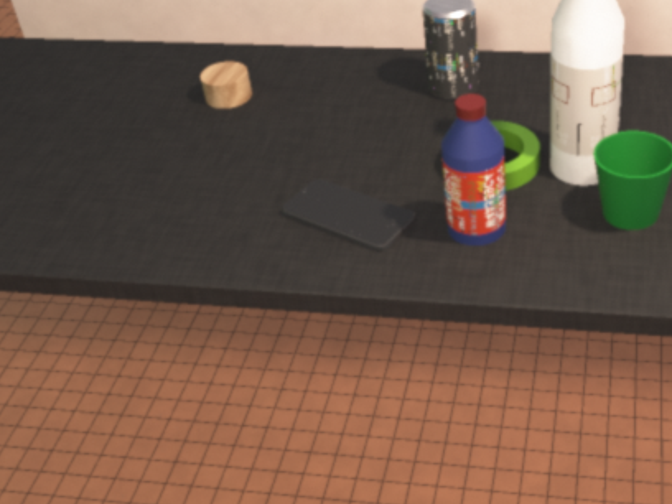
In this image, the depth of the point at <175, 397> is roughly 6.6 ft.
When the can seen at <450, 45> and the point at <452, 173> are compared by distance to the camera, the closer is the point at <452, 173>.
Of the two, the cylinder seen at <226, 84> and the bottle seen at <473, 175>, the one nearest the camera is the bottle.
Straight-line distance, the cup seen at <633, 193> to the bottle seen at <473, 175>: 0.5 ft.
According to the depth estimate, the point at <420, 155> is 4.0 ft from the camera.
